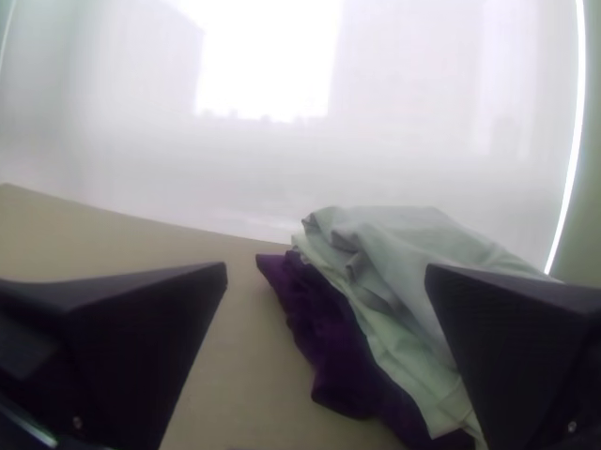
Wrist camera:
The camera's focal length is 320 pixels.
Operator: What's the depth of pixel (347, 220) in this frame (mm)? Use a full sentence.
Robot: In camera coordinates, pixel (347, 220) has a depth of 293 millimetres.
Operator: Pixel (485, 390) — depth (mm)? Use a full sentence.
Robot: The depth of pixel (485, 390) is 66 millimetres.
Operator: Which one's nearer, pixel (518, 386) or pixel (330, 131)? Use a full sentence.
Robot: Looking at pixel (518, 386) and pixel (330, 131), the camera sits closer to pixel (518, 386).
Operator: Estimate, in the real 3D scene, the distance from pixel (330, 131) to pixel (518, 386). Measure in mm. Use a full sentence.
Robot: A straight line from pixel (330, 131) to pixel (518, 386) would be 626 millimetres long.
